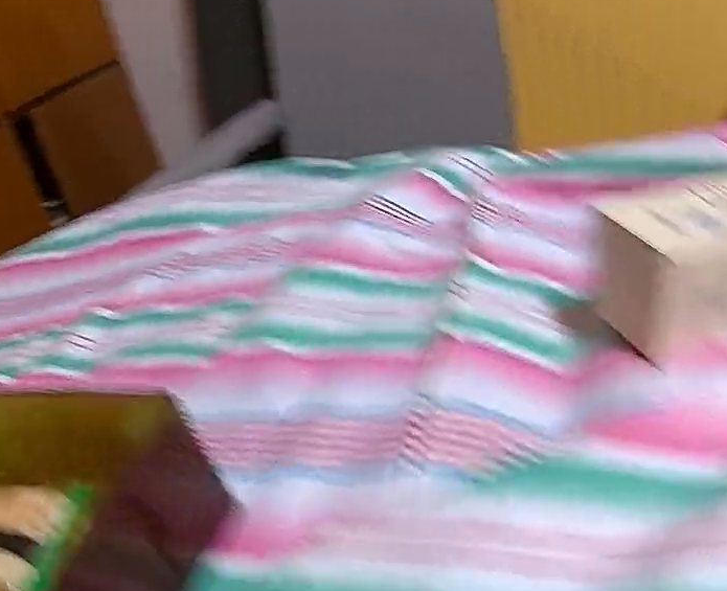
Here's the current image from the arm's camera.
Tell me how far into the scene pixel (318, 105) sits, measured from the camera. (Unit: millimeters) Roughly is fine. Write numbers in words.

nine hundred ninety-eight millimetres

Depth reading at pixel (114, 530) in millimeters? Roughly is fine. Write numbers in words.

one hundred sixty-eight millimetres

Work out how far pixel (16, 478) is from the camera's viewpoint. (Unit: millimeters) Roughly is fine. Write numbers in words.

three hundred one millimetres

